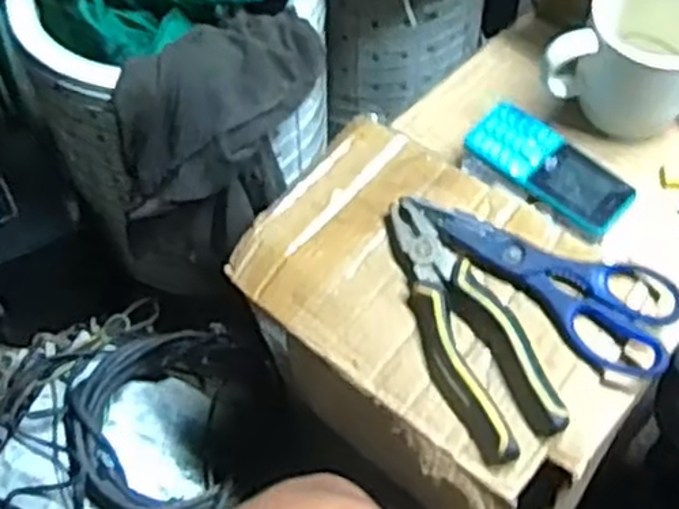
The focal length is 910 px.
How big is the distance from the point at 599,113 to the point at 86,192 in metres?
0.546

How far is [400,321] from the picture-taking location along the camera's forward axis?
0.637 m

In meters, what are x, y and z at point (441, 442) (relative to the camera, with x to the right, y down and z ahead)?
(0.067, 0.123, 0.593)

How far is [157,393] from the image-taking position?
875 millimetres

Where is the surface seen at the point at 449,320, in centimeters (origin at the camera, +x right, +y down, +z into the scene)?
(7.5, 4.5, 61.7)

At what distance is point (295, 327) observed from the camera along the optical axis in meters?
0.654

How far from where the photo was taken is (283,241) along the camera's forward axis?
67.7 centimetres

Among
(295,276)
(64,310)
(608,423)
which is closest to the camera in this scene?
(608,423)

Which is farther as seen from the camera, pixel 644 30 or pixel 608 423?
pixel 644 30

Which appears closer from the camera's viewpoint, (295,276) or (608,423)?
(608,423)

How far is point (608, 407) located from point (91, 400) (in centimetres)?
47.3

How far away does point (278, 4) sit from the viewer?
82.0 cm

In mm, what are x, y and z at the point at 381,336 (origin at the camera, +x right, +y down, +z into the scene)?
(30, 58, 635)

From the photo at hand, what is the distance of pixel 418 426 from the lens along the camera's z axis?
60.1cm

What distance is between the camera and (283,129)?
89.4 centimetres

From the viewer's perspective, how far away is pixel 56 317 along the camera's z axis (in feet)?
3.425

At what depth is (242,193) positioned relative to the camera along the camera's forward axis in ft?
2.702

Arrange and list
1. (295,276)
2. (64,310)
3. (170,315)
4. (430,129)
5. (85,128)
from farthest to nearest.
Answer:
(64,310)
(170,315)
(85,128)
(430,129)
(295,276)

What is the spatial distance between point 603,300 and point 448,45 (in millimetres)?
511

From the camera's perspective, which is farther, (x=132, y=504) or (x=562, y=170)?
(x=132, y=504)

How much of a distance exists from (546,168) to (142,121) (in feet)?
1.124

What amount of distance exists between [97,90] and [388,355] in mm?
363

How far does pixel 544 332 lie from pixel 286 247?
0.198 m
